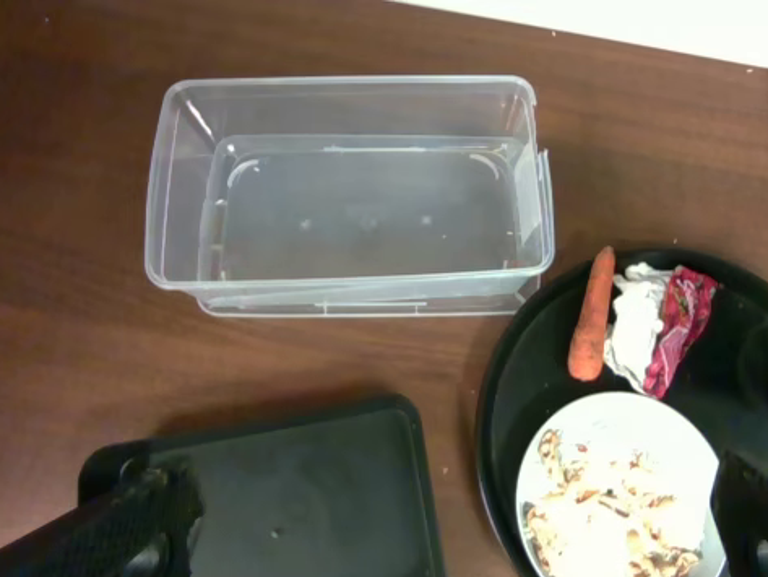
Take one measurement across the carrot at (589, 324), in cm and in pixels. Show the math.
Real size ≈ 12.2 cm
Opposite edges: (583, 381), (599, 252)
Size in the image = √((599 − 583)² + (381 − 252)²) = 130 px
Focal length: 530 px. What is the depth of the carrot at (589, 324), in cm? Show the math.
Depth = focal length × real size / size in the image = 530 × 12.2 / 130 = 49.7 cm
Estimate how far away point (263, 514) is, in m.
0.445
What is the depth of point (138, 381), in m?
0.473
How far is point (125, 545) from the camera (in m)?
0.074
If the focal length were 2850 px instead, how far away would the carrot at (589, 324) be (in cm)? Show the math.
Depth = focal length × real size / size in the image = 2850 × 12.2 / 130 = 267.5 cm
